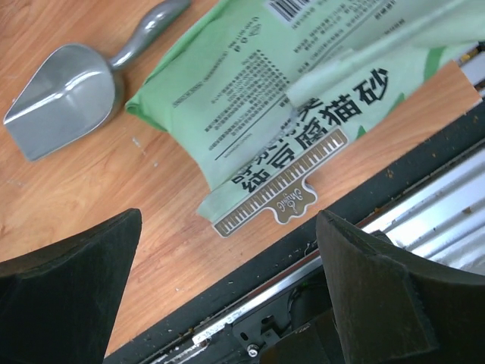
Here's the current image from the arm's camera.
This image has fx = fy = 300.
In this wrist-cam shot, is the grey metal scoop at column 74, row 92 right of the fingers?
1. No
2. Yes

1

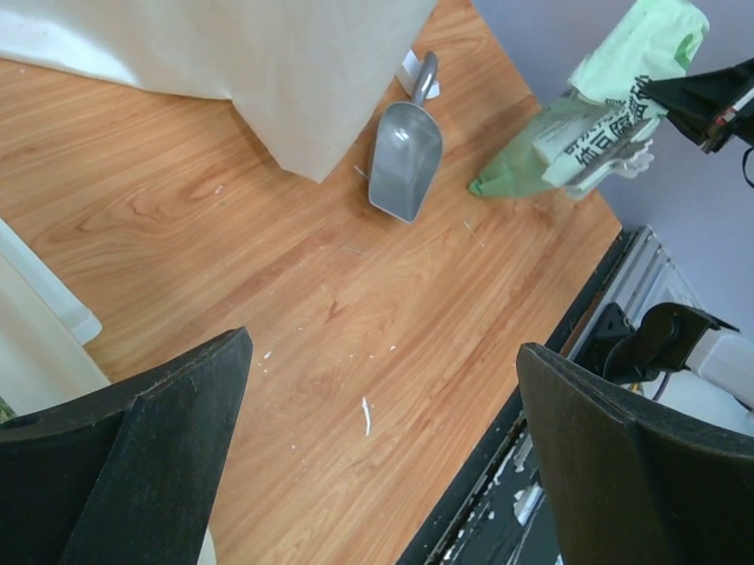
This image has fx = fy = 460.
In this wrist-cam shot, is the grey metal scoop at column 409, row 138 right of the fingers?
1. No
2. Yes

2

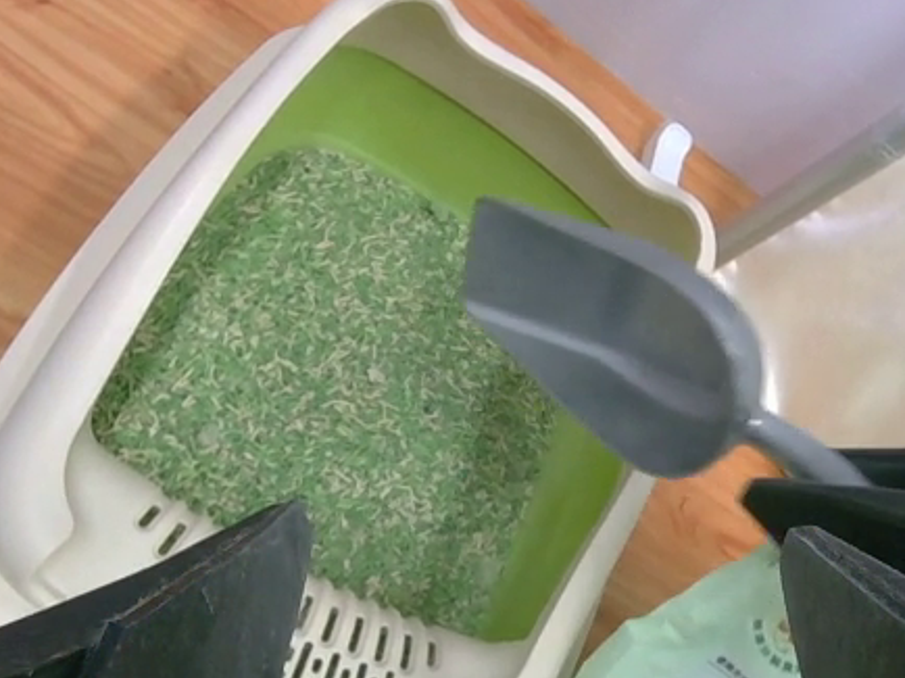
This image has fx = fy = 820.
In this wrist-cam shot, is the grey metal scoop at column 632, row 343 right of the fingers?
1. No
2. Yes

2

